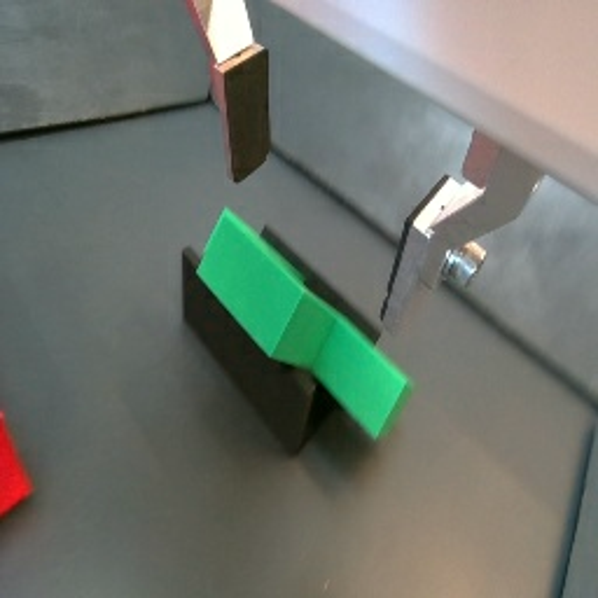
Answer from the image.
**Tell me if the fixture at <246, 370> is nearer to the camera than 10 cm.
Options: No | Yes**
No

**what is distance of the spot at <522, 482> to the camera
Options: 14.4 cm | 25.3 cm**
25.3 cm

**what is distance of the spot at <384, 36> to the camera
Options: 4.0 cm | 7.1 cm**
7.1 cm

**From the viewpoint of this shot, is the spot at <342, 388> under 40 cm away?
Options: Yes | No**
Yes

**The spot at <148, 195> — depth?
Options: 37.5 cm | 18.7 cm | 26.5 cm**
37.5 cm

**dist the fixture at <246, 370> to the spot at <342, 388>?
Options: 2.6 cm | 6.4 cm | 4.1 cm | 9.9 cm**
6.4 cm

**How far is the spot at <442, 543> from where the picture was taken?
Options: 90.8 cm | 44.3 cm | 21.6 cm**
21.6 cm

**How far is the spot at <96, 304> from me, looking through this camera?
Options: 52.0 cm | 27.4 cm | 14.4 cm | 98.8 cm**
27.4 cm

